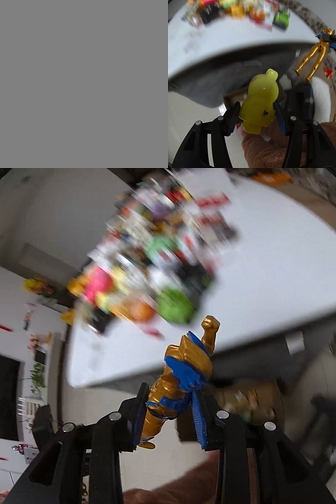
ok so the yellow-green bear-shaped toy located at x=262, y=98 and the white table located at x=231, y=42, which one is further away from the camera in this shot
white table
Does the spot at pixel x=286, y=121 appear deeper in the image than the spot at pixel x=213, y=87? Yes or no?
No
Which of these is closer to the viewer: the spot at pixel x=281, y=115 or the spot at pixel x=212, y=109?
spot at pixel x=281, y=115
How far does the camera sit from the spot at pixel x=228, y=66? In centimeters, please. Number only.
21.3
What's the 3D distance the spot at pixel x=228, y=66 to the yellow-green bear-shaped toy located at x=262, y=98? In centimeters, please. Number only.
15.1
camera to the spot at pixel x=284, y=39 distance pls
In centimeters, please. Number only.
18.5
